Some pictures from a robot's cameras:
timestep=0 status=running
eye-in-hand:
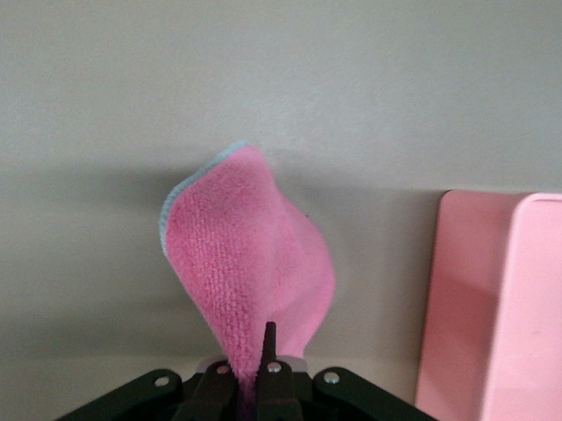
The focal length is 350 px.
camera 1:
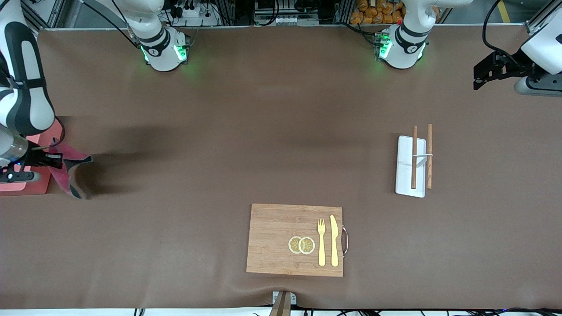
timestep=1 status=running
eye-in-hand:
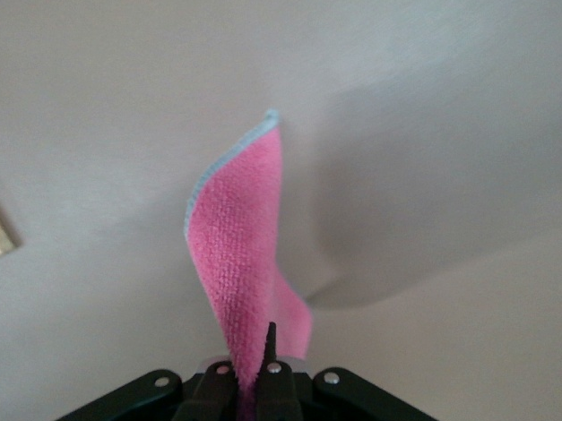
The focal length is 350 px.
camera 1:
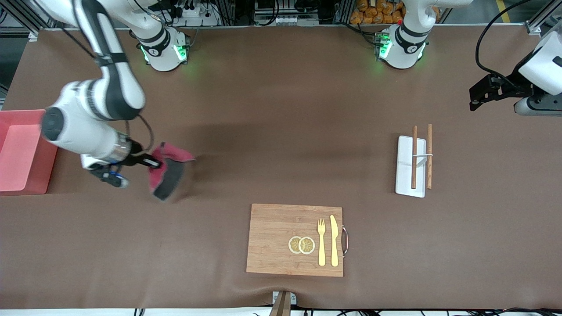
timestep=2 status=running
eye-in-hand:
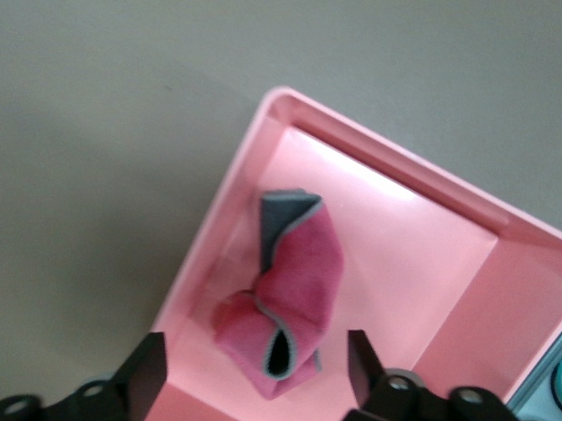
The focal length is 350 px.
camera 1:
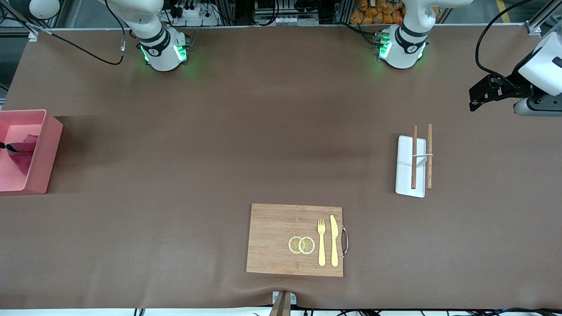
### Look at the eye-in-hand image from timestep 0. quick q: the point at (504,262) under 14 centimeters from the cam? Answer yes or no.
no

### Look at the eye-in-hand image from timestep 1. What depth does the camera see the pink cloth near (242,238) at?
13.3 centimeters

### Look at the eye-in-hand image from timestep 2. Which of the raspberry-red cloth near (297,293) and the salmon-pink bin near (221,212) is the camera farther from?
the raspberry-red cloth

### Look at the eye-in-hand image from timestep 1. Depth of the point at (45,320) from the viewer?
39.5 centimeters

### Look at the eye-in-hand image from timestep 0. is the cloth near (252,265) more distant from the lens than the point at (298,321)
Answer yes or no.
no

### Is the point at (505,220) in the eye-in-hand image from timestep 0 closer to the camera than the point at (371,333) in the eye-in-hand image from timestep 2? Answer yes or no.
yes

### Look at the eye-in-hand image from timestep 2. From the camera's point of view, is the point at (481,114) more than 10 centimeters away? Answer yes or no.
yes

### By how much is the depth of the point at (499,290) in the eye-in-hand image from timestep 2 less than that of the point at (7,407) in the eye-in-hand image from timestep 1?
15.0 centimeters

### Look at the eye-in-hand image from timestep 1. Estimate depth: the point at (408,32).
26.7 centimeters

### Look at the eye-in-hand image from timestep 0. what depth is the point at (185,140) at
27.4 centimeters

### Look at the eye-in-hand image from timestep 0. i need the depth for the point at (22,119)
26.4 centimeters

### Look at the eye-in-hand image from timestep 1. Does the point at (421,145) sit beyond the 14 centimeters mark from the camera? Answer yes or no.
yes

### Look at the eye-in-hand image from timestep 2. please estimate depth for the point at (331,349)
34.0 centimeters

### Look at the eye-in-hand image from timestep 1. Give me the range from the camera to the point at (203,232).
13.3 centimeters

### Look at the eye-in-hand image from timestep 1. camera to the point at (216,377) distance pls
11.2 centimeters

